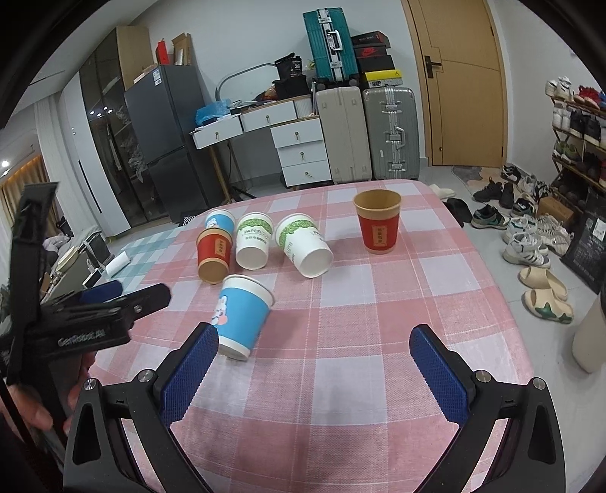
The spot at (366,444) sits 6 inches from the camera.
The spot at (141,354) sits 11 inches from the camera.
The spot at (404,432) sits 6 inches from the camera.
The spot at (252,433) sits 7 inches from the camera.
